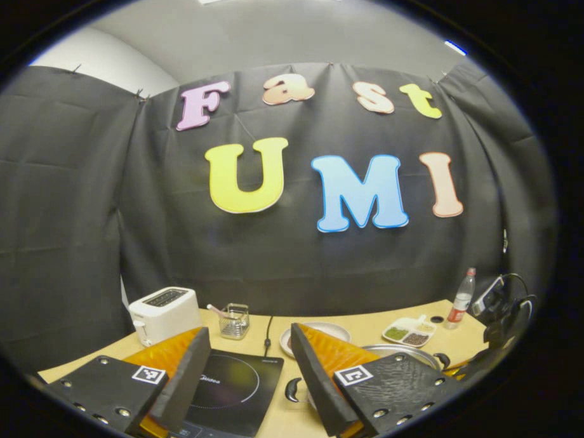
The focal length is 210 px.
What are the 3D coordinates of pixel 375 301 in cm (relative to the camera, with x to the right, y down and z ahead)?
(35.8, 37.2, 72.1)

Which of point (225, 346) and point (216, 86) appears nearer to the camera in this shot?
point (225, 346)

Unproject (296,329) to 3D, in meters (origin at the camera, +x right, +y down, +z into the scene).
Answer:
(0.007, 0.097, 0.137)

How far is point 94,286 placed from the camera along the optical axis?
1.681 feet

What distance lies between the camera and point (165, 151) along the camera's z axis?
81.2 cm

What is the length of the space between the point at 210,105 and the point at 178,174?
1.514 ft

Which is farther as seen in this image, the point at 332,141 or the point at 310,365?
the point at 332,141

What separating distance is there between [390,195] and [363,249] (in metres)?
0.26

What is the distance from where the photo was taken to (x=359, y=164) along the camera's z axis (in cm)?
74.9

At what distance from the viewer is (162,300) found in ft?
1.51

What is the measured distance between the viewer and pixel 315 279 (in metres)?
0.74

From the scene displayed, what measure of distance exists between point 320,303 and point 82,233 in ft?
3.55

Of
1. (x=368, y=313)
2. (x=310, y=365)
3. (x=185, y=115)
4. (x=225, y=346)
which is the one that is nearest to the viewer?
(x=310, y=365)

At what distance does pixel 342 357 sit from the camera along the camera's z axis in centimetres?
9.2

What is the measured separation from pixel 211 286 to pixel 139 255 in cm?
40.3

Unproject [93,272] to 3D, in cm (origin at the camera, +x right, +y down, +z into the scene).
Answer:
(-84.2, 26.2, 53.2)

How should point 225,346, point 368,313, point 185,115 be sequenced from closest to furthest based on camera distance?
point 225,346 < point 368,313 < point 185,115

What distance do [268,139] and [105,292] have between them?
107.2 cm

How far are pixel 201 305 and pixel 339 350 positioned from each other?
85.0 centimetres

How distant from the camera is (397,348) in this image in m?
0.37

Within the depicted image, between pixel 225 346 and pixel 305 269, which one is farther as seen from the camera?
pixel 305 269

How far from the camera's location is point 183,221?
768mm

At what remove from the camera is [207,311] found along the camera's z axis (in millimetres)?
716
